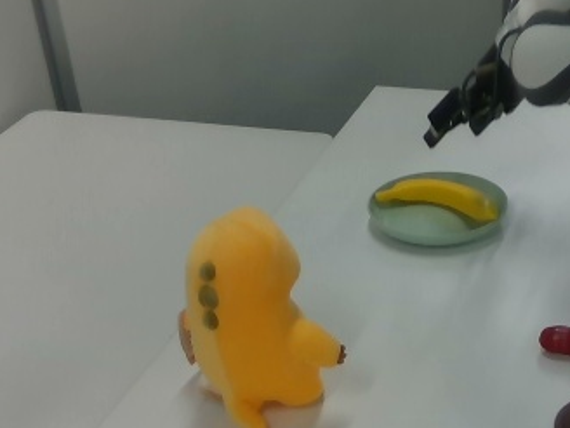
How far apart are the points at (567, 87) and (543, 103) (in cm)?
4.1
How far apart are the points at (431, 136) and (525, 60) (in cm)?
27.2
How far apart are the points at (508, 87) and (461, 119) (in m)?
0.081
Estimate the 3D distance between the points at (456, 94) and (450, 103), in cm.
1.3
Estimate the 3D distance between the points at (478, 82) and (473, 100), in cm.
2.3
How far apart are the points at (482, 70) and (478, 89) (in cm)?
2.4
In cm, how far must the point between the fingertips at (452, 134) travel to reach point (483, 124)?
4.8
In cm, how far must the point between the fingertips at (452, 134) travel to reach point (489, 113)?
5.7
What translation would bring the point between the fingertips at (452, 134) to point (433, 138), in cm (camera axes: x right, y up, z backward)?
-3.2, -1.5, 4.6
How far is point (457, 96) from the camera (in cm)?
134.9
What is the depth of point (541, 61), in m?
1.146
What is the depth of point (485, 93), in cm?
135.3
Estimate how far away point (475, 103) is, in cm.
137.0
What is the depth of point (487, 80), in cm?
134.2
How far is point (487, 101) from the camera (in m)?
1.383
